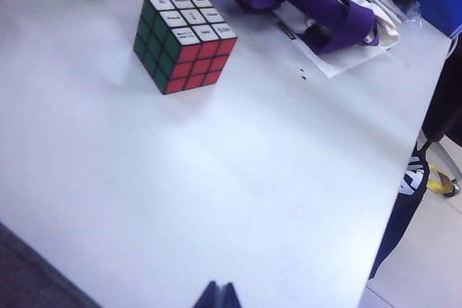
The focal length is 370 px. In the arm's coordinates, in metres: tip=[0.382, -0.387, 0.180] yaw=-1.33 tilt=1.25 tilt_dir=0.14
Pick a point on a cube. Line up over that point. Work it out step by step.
Cube: pixel (184, 41)
Going straight down, the gripper lands: below the picture
Error right in the picture ≈ -0.024 m
Error up in the picture ≈ 0.203 m
Picture right, in the arm's axes = (cos(yaw), sin(yaw)) = (cos(-1.33), sin(-1.33)) = (0.238, -0.971)
Picture up, in the arm's axes = (-sin(yaw), cos(yaw)) = (0.971, 0.238)
Move = error right × picture right + error up × picture up = -0.024 × (0.238, -0.971) + 0.203 × (0.971, 0.238) = (0.191, 0.072) m
New position = tip + move = (0.382, -0.387) + (0.191, 0.072) = (0.573, -0.315) m
Length of the move = √(0.191² + 0.072²) = 0.204 m
Lined up before the move (within 0.02 m)? 0.204 ≥ 0.02, so no
